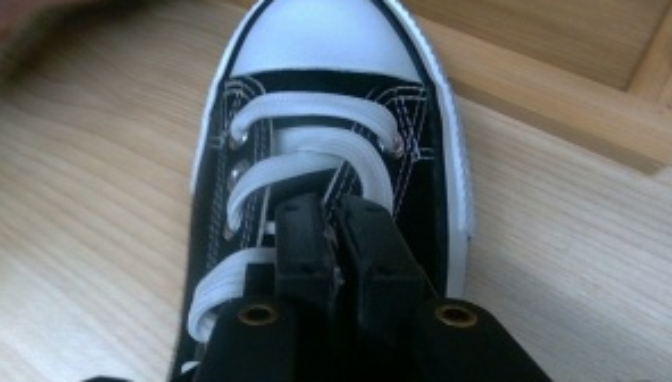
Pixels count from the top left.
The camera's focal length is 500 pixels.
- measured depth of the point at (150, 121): 0.207 m
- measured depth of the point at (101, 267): 0.184 m
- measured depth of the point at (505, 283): 0.176 m
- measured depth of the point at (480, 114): 0.199 m
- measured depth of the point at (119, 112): 0.209 m
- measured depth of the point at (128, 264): 0.184 m
